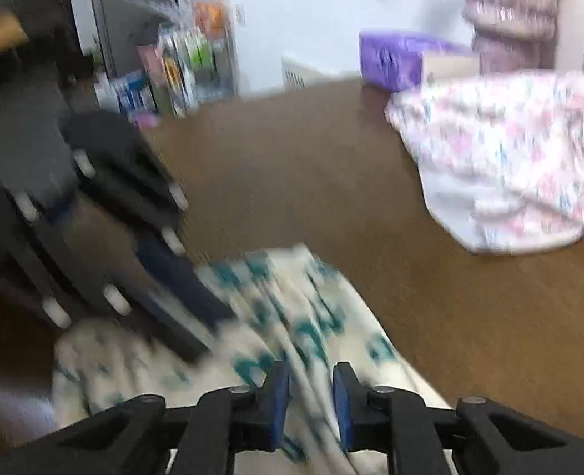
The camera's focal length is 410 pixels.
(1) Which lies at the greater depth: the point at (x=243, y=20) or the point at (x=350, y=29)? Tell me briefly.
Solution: The point at (x=243, y=20) is farther.
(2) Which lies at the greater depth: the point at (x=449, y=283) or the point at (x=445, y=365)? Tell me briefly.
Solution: The point at (x=449, y=283) is farther.
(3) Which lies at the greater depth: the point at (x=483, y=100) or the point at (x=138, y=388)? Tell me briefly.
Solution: The point at (x=483, y=100) is farther.
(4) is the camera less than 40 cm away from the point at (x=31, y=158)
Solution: yes
